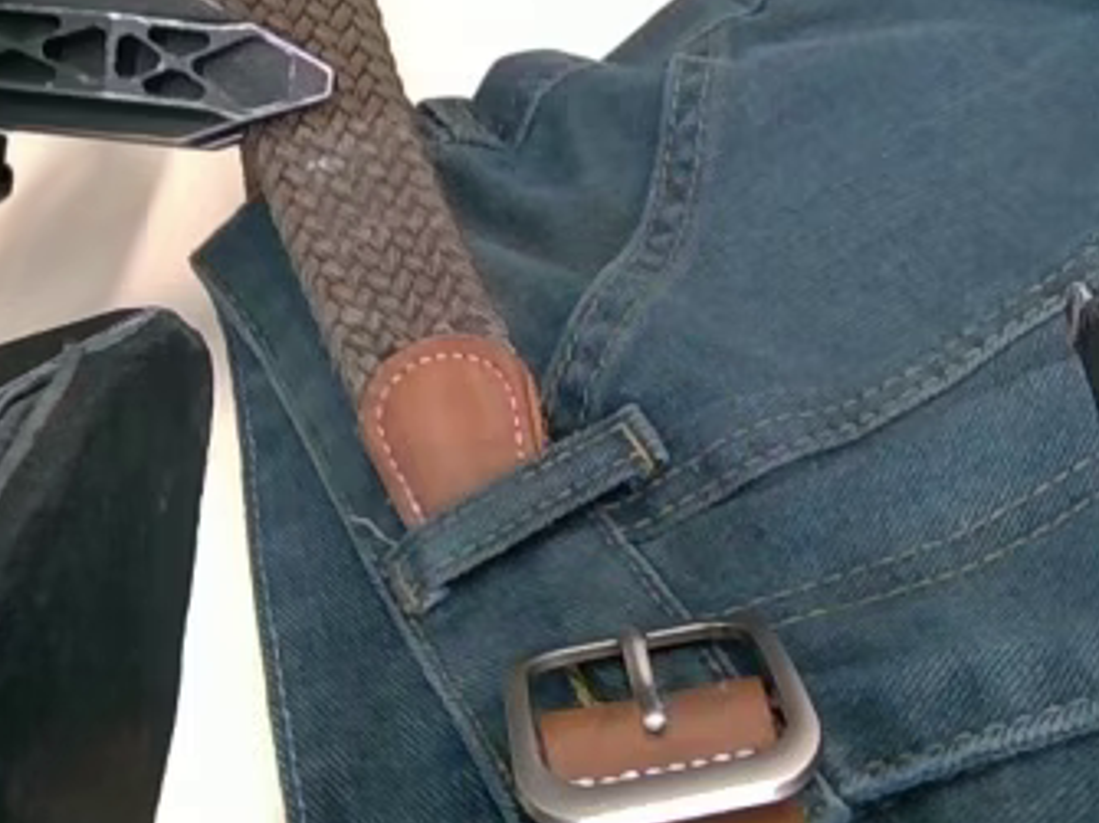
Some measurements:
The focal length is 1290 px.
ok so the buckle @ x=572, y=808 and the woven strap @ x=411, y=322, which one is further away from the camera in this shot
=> The woven strap lies farther out.
